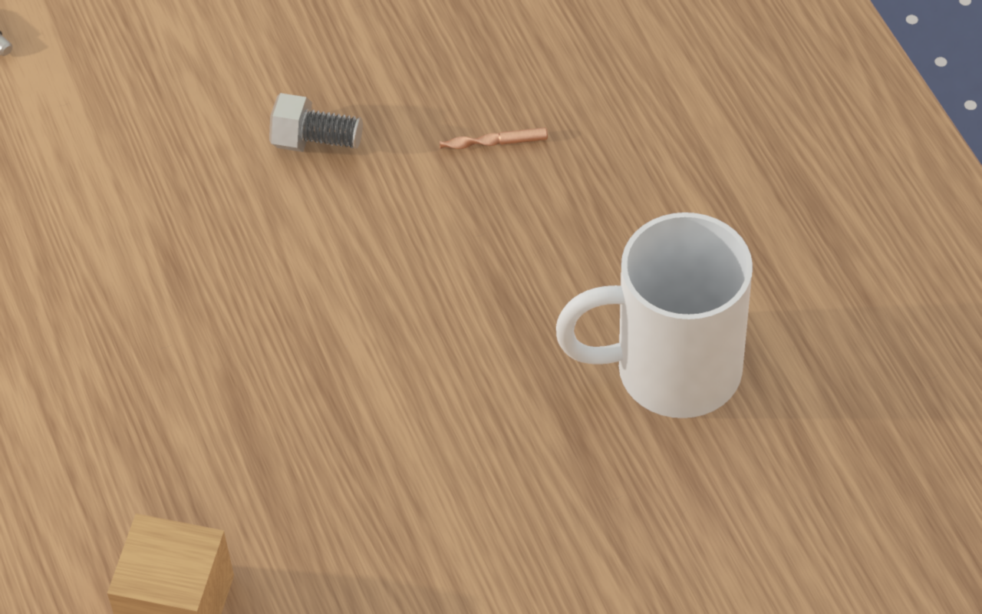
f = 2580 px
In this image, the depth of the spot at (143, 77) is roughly 1.6 m.
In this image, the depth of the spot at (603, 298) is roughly 1.4 m.
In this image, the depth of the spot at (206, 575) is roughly 1.4 m.
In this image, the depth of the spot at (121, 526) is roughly 1.4 m.
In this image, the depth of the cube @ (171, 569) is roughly 1.4 m.
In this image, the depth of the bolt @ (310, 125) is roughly 1.6 m.
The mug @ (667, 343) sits 1.4 m from the camera.
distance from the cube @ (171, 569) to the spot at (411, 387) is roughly 0.2 m
